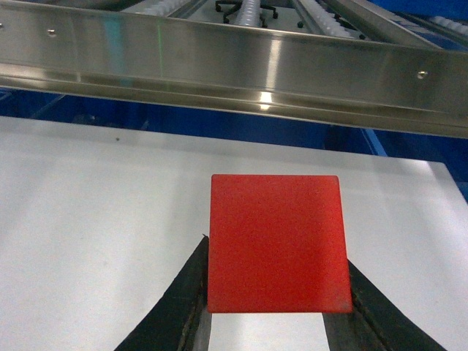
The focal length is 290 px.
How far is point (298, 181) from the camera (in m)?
0.081
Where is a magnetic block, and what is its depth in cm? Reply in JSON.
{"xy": [276, 219], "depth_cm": 7.8}
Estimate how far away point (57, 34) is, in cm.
31.4
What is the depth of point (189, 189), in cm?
37.8
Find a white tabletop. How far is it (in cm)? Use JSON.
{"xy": [95, 219], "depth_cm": 33.9}
